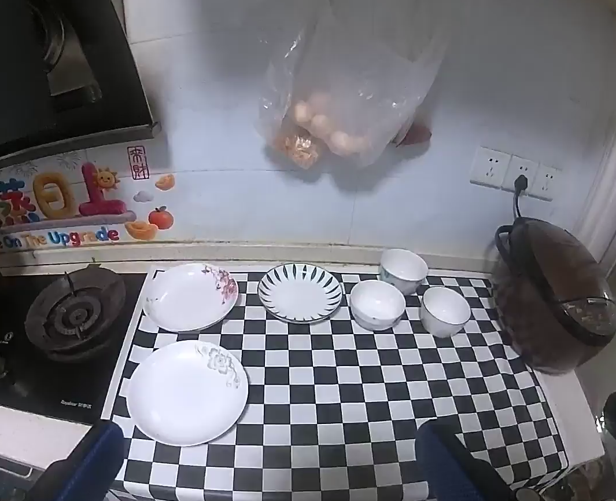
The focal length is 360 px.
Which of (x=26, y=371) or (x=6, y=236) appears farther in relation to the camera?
(x=6, y=236)

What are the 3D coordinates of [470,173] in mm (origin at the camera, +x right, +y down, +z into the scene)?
(323, -163, 648)

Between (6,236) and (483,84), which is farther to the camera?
(6,236)

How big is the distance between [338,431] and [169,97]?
1.933 feet

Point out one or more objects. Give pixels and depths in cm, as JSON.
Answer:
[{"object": "grey flower", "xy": [220, 362], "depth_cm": 53.5}, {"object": "brown rice cooker", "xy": [556, 301], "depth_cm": 47.0}, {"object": "gas hob", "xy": [70, 313], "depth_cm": 57.2}, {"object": "checkered cloth", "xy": [324, 388], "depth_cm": 52.1}, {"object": "striped-rim plate", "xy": [299, 292], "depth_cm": 68.7}, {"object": "pink-flower plate", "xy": [191, 295], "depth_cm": 66.6}]

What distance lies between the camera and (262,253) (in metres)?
0.732

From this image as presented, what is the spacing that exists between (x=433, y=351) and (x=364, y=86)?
457 mm

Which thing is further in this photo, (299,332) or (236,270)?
(236,270)

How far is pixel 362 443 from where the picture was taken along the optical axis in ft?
1.468

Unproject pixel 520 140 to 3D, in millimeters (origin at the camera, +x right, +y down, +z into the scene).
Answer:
(427, -238, 600)

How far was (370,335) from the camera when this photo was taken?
617mm

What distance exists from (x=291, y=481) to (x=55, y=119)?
0.643 m

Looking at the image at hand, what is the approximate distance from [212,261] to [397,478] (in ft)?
1.796

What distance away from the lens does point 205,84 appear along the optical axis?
52.1 centimetres

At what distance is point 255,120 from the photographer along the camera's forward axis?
56.0cm

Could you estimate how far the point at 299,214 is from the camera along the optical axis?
68.9 cm

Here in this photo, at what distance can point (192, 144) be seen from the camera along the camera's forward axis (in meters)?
0.581

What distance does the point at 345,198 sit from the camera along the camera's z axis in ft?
2.211
